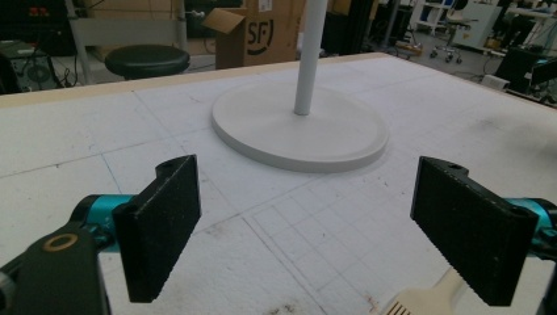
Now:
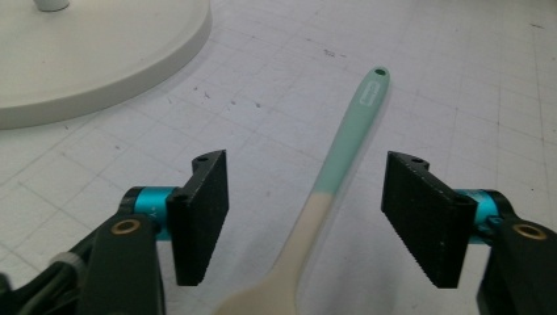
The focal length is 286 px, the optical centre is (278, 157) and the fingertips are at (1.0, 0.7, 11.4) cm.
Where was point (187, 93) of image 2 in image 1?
[374, 179]
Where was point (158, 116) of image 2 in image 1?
[358, 186]
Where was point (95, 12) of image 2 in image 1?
[322, 120]
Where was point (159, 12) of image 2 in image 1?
[358, 130]
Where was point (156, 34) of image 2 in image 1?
[358, 142]
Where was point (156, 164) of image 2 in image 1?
[359, 212]
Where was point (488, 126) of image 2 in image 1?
out of view
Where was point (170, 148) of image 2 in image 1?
[366, 206]
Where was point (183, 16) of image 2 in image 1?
[372, 135]
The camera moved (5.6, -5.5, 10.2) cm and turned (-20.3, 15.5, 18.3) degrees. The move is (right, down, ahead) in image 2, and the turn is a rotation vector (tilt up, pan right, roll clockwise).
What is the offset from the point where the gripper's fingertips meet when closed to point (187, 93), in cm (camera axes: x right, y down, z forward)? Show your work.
Match in image 1: (374, 179)
Lens distortion: small
Without the rotation = (374, 179) rotated by (20.3, -15.5, -18.3) degrees = (282, 59)
Shift in x = 282 - 187 = 95 px
Pixels from centre = 282 - 278 = 4 px
Depth = (focal length · move right - pixels from centre · move ahead) / shift = (286 · 5.6 - 4 · 10.2) / 95 = (1601.6 - 40.8) / 95 = 1560.8 / 95 = 16.4 cm
Right of the camera = (x - centre x) · depth / focal length = (187 - 278) · 16.4 / 286 = -5.2 cm
Down from the camera = (y - centre y) · depth / focal length = (93 - 157) · 16.4 / 286 = -3.7 cm
From the fingertips = (right, down, depth) - fingertips = (-5.2, -3.7, 16.4) - (1.0, 0.7, 11.4) = (-6.2, -4.4, 5.0) cm
Between the fingers? no
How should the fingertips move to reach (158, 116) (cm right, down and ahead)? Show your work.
Match in image 1: (358, 186)
Lens distortion: small
Without the rotation = (358, 186) rotated by (20.3, -15.5, -18.3) degrees = (269, 70)
Shift in x = 269 - 158 = 111 px
Pixels from centre = 269 - 278 = -9 px
Depth = (focal length · move right - pixels from centre · move ahead) / shift = (286 · 5.6 - (-9) · 10.2) / 111 = (1601.6 - (-91.8)) / 111 = 1693.4 / 111 = 15.3 cm
Right of the camera = (x - centre x) · depth / focal length = (158 - 278) · 15.3 / 286 = -6.4 cm
Down from the camera = (y - centre y) · depth / focal length = (116 - 157) · 15.3 / 286 = -2.2 cm
From the fingertips = (right, down, depth) - fingertips = (-6.4, -2.2, 15.3) - (1.0, 0.7, 11.4) = (-7.4, -2.9, 3.9) cm
Between the fingers? no
